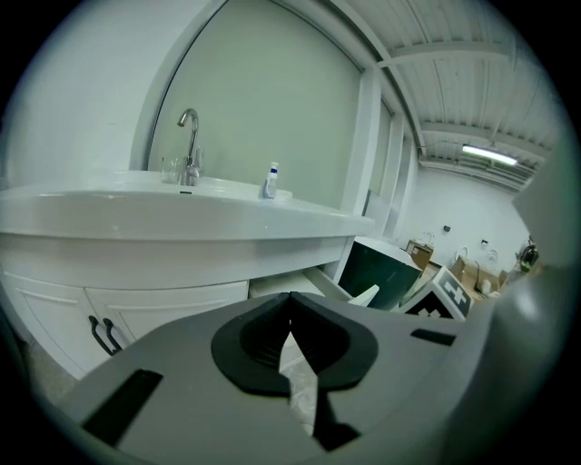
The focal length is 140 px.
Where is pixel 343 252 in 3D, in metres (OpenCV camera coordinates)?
(0.168, 0.070, 0.393)

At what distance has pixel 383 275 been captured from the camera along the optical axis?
51.5 cm

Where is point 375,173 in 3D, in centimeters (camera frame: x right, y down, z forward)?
(116.6, -75.9, 156.8)

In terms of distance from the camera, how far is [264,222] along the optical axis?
0.173 metres

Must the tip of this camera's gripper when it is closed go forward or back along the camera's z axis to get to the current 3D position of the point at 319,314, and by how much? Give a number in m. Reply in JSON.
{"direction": "back", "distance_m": 0.041}

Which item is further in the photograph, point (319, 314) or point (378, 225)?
point (378, 225)

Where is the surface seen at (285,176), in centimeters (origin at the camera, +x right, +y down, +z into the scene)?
(-1.5, -34.9, 86.2)

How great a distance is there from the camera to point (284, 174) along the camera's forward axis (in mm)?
856

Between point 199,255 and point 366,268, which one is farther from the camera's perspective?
point 366,268

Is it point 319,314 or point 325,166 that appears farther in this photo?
point 325,166

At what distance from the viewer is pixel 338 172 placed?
44.45 inches

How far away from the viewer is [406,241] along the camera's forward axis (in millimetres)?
2761

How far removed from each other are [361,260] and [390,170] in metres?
1.879

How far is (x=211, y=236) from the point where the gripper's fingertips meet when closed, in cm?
10.9

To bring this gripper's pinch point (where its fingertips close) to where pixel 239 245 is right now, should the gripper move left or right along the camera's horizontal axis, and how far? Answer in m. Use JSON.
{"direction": "left", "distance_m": 0.083}

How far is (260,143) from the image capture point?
0.701 metres

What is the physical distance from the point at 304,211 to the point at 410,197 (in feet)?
11.944

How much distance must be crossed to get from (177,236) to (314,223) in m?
0.193

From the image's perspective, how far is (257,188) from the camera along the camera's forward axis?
627 millimetres

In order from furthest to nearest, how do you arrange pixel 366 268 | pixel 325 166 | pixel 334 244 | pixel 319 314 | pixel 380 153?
pixel 380 153
pixel 325 166
pixel 366 268
pixel 334 244
pixel 319 314

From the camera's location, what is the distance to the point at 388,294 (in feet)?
1.734

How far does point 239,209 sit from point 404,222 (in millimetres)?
3677

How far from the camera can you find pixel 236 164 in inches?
26.57

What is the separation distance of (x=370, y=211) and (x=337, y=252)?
6.211ft

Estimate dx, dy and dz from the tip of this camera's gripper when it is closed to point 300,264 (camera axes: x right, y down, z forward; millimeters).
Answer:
(19, 25, 191)

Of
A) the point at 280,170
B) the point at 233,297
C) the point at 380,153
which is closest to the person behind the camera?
the point at 233,297

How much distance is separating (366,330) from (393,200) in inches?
115.42
